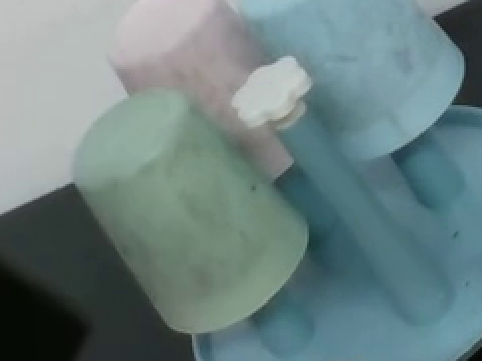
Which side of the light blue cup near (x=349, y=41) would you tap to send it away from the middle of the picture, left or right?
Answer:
left
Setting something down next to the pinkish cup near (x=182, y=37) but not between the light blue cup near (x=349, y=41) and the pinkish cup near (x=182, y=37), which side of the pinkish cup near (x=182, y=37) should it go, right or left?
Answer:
left
